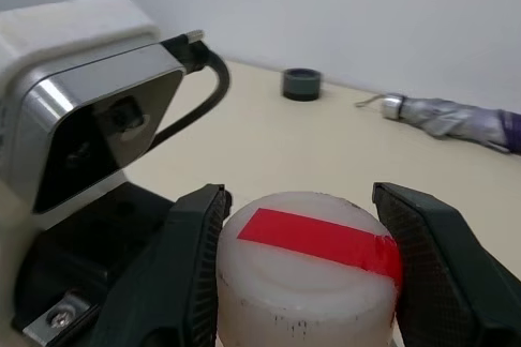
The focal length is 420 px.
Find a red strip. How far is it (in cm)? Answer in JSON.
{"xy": [319, 238], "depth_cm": 8.4}
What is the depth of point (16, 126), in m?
0.095
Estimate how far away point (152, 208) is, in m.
0.150
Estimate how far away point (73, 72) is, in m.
0.097
